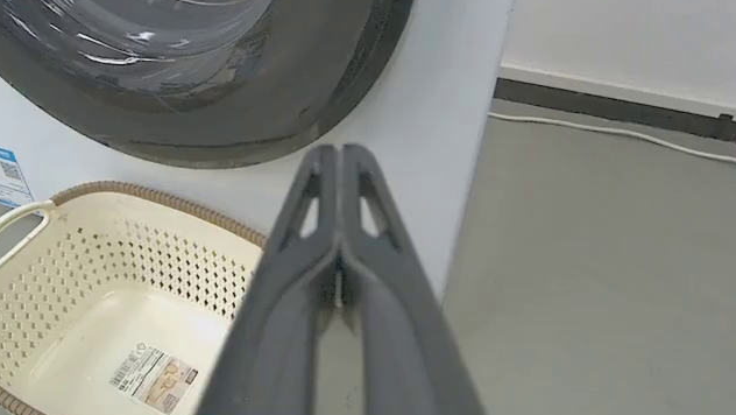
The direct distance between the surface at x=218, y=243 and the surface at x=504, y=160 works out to 51 cm.
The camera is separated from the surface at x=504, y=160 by 94 cm.
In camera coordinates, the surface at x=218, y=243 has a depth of 62 cm.
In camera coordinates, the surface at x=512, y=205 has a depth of 87 cm.
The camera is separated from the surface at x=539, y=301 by 75 cm.
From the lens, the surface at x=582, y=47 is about 94 cm away.
